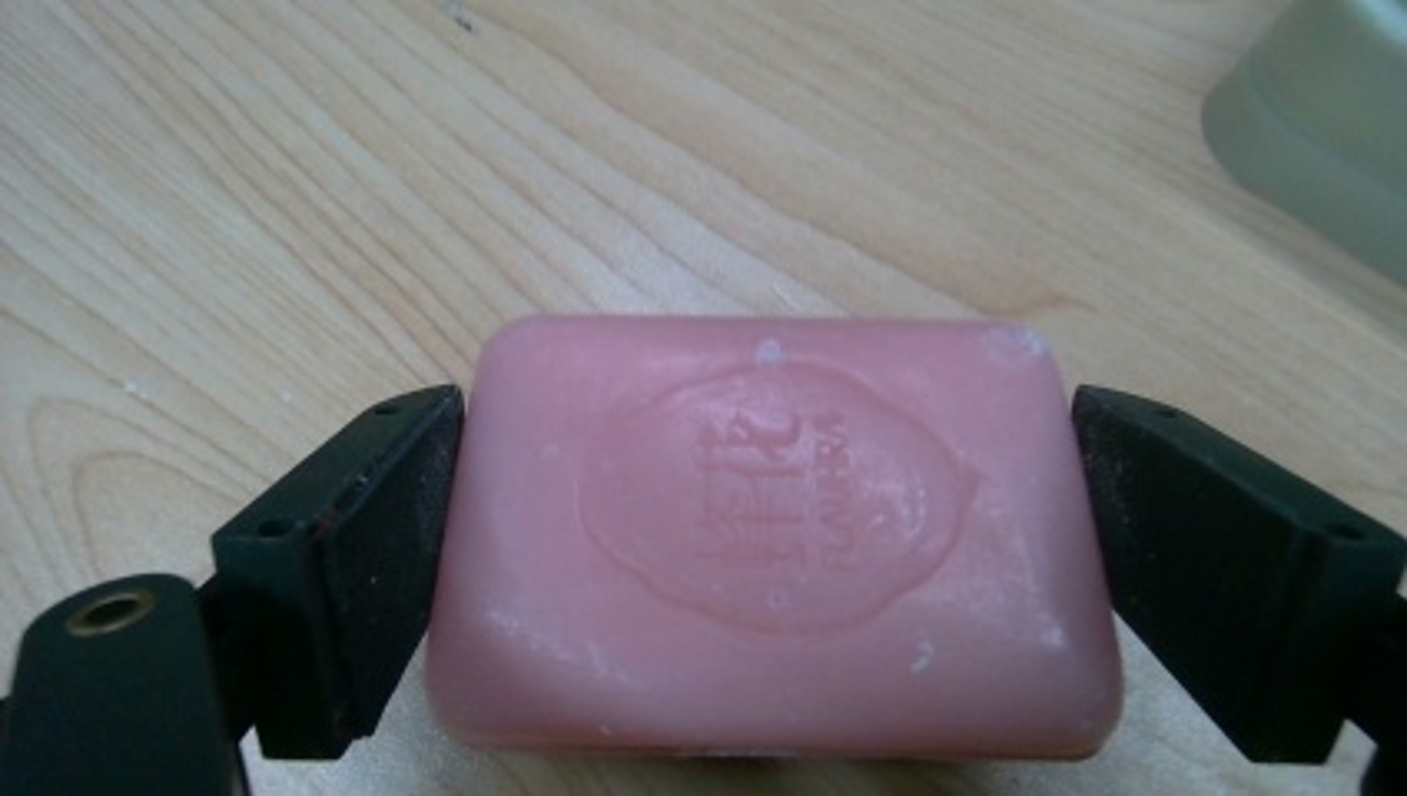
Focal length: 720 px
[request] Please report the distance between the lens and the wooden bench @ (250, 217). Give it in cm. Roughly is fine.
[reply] Roughly 14 cm from the viewpoint.
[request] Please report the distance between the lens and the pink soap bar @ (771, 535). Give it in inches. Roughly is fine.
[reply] It's about 3 in away.
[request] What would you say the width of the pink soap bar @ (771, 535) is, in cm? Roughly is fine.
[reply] Something like 5 cm.
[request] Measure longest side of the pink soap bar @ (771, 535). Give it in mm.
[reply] Roughly 69 mm.
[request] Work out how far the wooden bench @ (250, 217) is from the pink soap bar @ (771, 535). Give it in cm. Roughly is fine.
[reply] About 12 cm apart.
